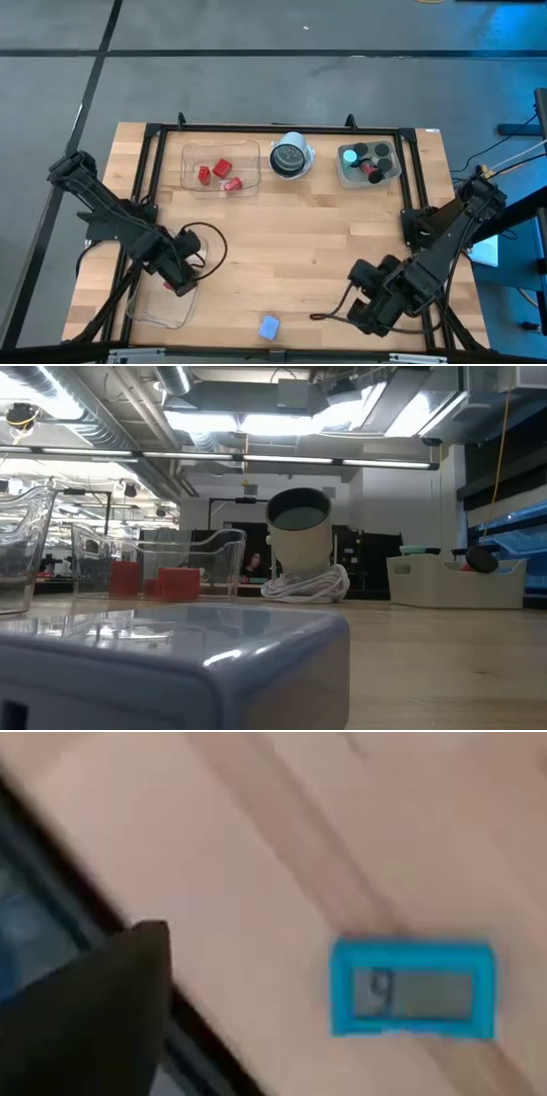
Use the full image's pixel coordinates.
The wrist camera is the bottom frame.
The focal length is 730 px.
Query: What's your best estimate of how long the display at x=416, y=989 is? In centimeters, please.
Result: Approximately 6.3 cm.
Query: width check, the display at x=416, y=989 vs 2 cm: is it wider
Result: yes
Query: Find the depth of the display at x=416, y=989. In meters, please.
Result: 0.279 m from the camera.
